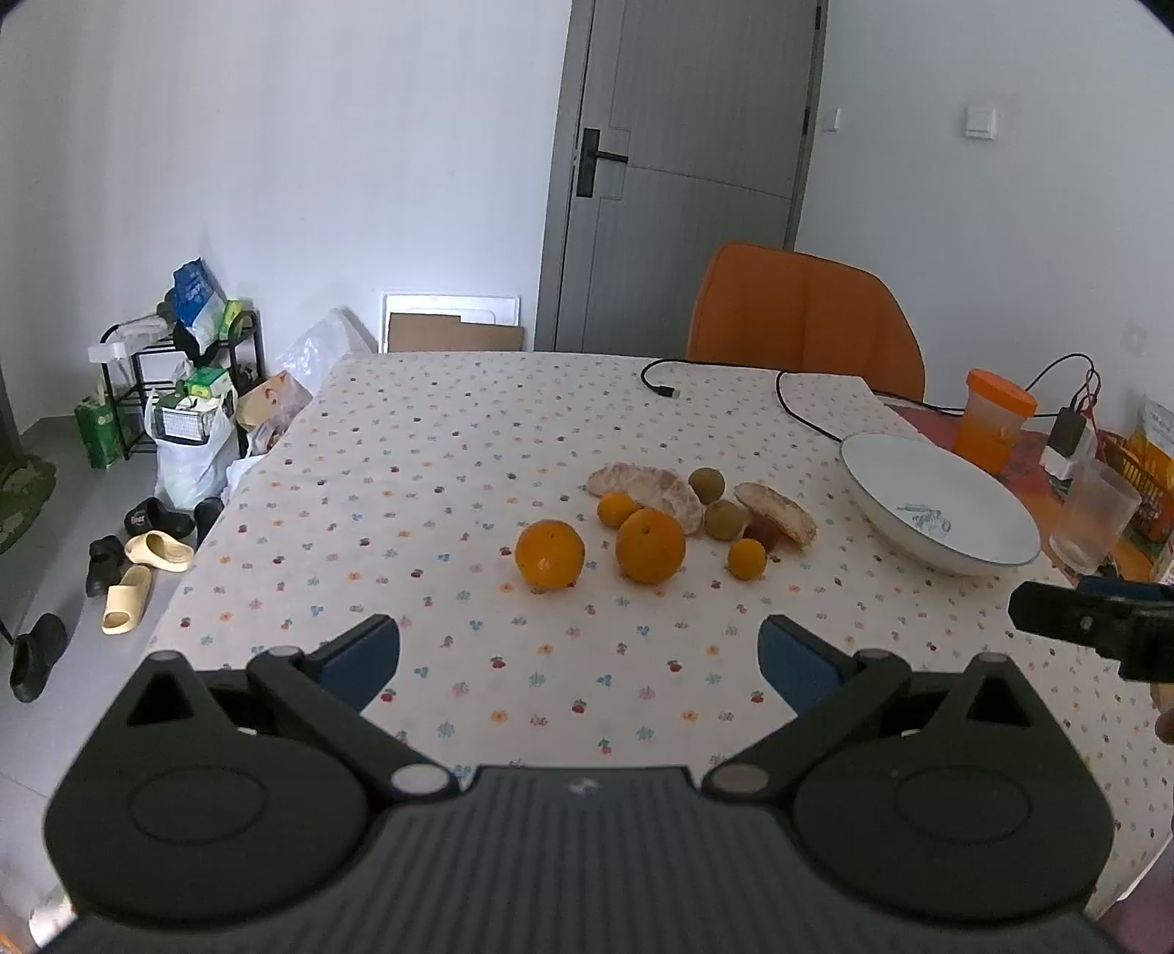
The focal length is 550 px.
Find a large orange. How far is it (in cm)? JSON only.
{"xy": [549, 553], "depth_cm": 29.3}
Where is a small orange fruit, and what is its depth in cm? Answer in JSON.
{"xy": [748, 559], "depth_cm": 32.2}
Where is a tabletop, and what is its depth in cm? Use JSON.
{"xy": [412, 456], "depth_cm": 41.2}
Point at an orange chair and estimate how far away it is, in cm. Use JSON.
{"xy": [799, 318], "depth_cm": 87.2}
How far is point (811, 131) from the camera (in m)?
1.485
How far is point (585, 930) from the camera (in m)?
0.037
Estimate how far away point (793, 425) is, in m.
0.548
